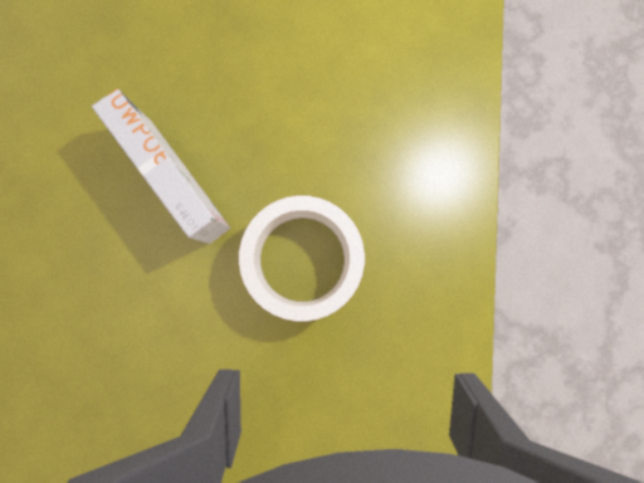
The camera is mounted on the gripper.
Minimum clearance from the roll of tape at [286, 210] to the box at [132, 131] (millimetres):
21
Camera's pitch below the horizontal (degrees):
85
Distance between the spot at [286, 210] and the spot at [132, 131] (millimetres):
127
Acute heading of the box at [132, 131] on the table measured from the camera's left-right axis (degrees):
53
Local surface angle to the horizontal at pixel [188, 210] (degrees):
0
